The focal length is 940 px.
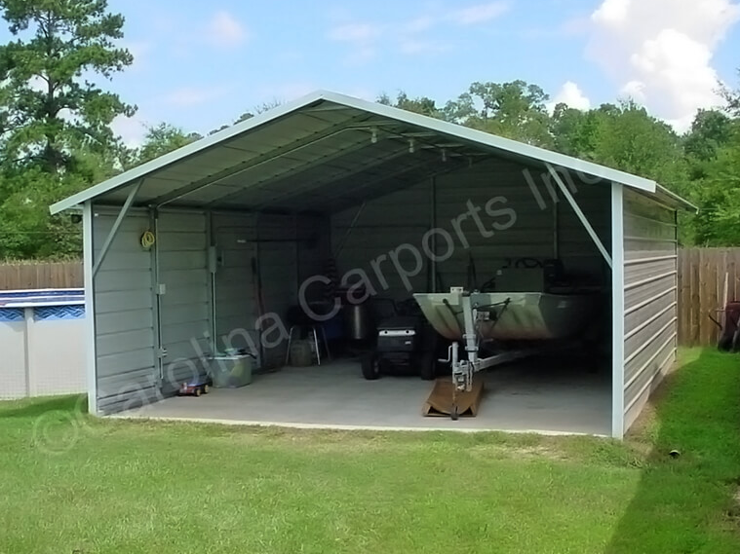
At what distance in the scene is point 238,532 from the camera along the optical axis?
17.0 feet

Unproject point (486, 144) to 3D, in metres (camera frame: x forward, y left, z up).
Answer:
(7.79, -0.97, 1.10)

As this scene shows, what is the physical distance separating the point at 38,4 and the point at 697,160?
65.8 ft

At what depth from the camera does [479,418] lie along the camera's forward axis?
8.49 meters

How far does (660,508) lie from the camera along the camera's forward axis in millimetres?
5468

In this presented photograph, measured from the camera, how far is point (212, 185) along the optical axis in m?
10.0

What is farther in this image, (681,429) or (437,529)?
(681,429)

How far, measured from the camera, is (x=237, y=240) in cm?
1184

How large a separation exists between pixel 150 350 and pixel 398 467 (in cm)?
414

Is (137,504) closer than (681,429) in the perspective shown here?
Yes

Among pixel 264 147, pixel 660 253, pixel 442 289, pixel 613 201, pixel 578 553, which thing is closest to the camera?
pixel 578 553

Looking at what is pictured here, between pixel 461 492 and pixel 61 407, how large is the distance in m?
5.13

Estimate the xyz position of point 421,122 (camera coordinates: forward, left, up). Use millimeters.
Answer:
(7842, -433, 1298)

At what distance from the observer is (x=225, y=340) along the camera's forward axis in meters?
11.5

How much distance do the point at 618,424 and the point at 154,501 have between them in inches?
143

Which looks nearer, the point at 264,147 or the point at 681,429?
the point at 681,429

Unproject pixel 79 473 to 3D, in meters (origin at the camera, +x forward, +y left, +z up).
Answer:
(6.67, 2.07, -1.40)

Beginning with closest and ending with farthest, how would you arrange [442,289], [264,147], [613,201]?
[613,201] → [264,147] → [442,289]

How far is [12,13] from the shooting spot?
77.9ft

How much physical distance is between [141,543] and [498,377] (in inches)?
271

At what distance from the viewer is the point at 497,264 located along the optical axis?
45.2 ft

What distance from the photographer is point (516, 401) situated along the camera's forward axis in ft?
30.9

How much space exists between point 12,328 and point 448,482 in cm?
619
